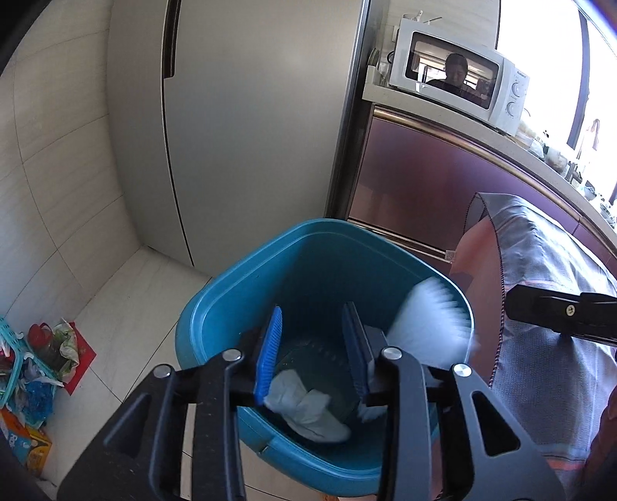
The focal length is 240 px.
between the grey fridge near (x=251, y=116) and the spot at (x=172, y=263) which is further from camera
The spot at (x=172, y=263) sits farther back.
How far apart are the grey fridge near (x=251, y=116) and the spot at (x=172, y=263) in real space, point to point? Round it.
Close to 86 cm.
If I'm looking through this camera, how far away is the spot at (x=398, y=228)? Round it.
The spot at (x=398, y=228) sits about 61 cm away.
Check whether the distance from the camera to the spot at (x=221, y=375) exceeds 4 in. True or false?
false
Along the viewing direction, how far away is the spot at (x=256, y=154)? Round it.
51 cm from the camera.
